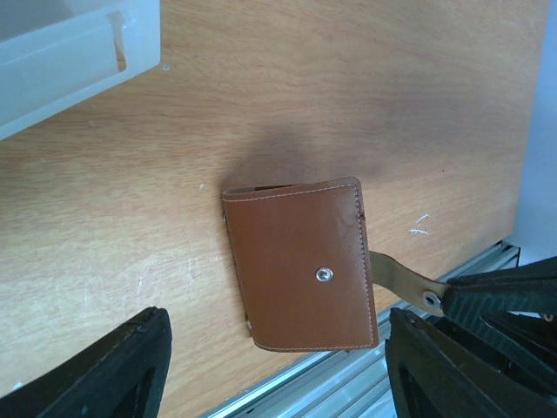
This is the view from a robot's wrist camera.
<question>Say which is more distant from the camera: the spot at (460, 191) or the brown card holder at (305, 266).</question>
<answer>the spot at (460, 191)</answer>
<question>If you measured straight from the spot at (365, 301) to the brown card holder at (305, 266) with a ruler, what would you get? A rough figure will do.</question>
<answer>~4 cm</answer>
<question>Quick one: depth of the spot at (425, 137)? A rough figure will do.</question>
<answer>~34 cm</answer>
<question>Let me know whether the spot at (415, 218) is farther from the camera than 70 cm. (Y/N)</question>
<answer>N</answer>
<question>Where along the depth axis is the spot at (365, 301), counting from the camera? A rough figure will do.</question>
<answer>~19 cm</answer>
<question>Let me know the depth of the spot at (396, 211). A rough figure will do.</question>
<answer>~33 cm</answer>
